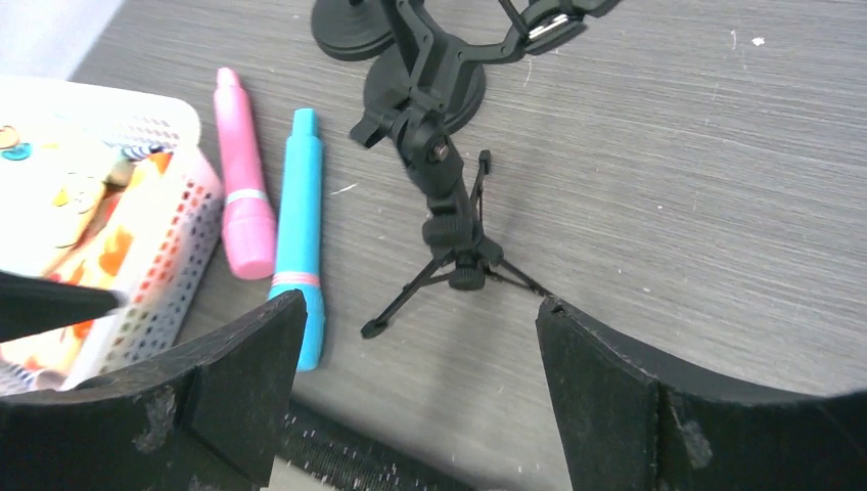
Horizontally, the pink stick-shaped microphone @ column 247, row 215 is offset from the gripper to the left.
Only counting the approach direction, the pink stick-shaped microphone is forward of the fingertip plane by 17.1 cm.
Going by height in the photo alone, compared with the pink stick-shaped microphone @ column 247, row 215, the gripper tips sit lower.
